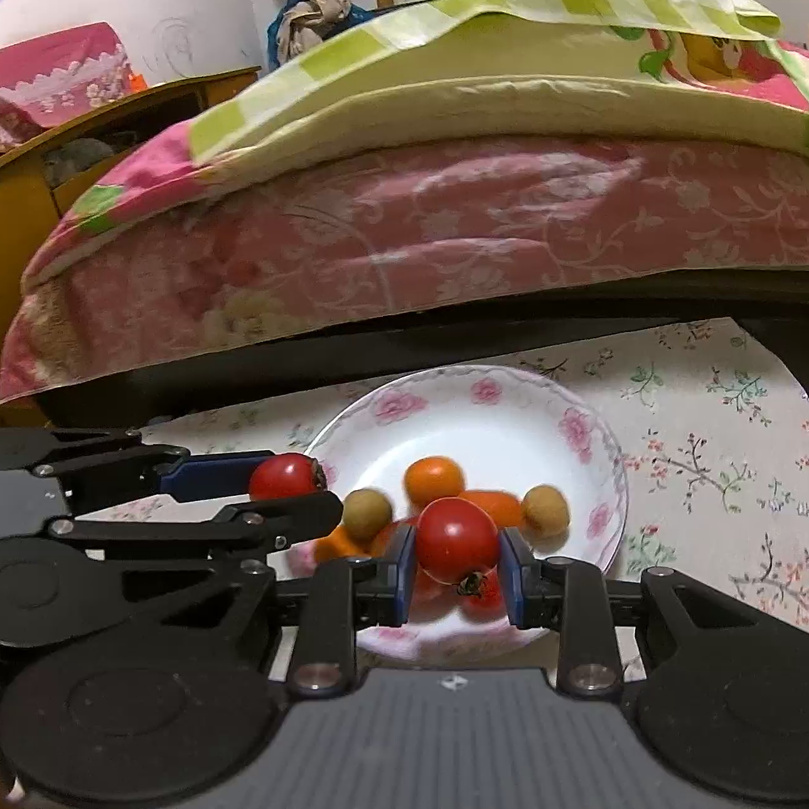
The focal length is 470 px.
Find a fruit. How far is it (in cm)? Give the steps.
Pixel: (430, 479)
Edge pixels: (405, 490), (460, 468)
Size in pixels = sqrt((460 - 405)^2 + (490 - 468)^2) = 59 px
Actual size ≈ 3.1 cm
Distance from the camera = focal length * actual size / size in pixels = 470 * 3.1 / 59 = 24.7 cm
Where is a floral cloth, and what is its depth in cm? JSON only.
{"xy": [744, 498], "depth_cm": 22.8}
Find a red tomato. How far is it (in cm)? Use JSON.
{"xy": [283, 476], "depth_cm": 17.6}
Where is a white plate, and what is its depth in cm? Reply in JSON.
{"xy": [517, 430], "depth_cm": 27.9}
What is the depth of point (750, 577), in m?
0.197
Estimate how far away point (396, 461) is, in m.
0.284
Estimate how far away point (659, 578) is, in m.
0.089
